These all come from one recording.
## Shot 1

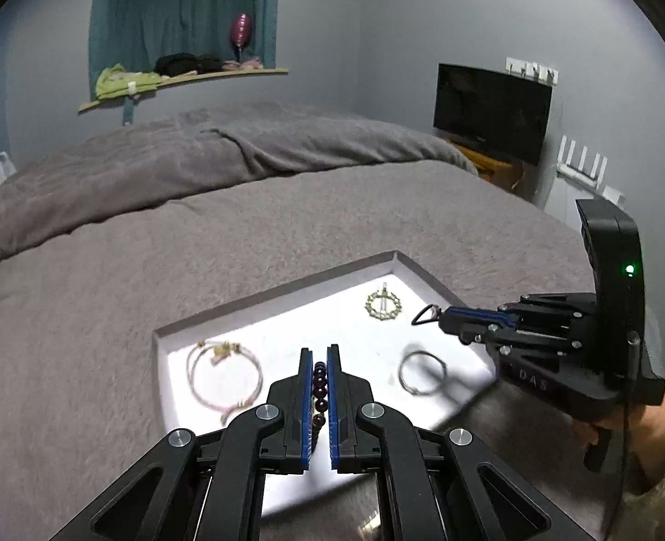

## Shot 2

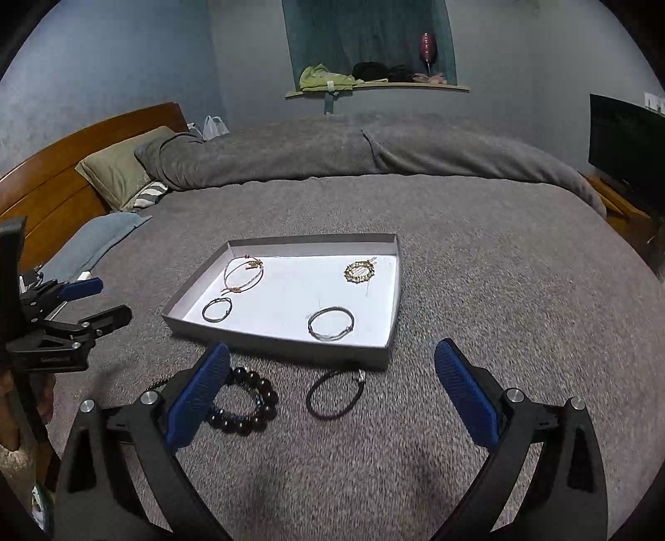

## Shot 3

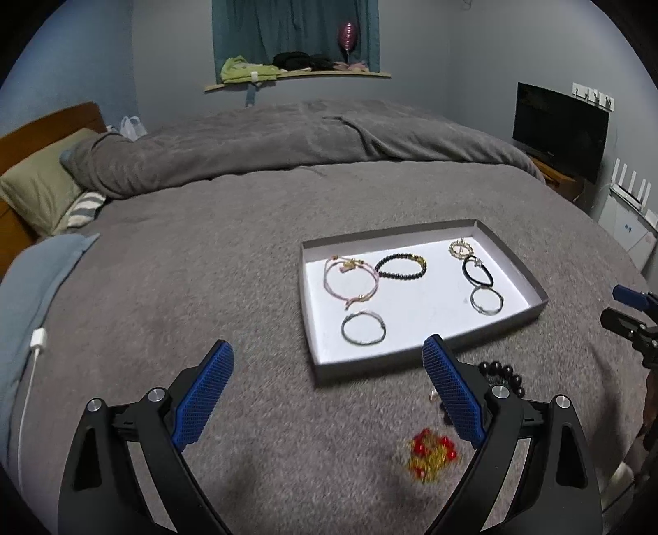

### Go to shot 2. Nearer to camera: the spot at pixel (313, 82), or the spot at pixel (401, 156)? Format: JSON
{"value": "spot at pixel (401, 156)"}

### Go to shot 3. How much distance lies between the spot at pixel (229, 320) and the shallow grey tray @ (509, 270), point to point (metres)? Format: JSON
{"value_m": 0.389}

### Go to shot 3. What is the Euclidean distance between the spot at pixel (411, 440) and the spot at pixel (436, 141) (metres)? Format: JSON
{"value_m": 0.811}

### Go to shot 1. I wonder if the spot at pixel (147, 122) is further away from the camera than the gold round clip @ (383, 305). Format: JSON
{"value": true}

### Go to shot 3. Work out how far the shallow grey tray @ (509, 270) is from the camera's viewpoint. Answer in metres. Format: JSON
{"value_m": 0.303}

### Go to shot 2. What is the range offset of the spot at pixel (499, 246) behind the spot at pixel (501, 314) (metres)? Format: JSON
{"value_m": 0.101}

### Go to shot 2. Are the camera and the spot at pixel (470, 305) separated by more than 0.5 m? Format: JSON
{"value": false}

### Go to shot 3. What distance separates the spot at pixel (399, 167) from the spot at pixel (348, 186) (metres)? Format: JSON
{"value_m": 0.200}

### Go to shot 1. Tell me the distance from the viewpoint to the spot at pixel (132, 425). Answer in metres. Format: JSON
{"value_m": 0.178}

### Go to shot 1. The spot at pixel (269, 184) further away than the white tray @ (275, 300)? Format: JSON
{"value": true}

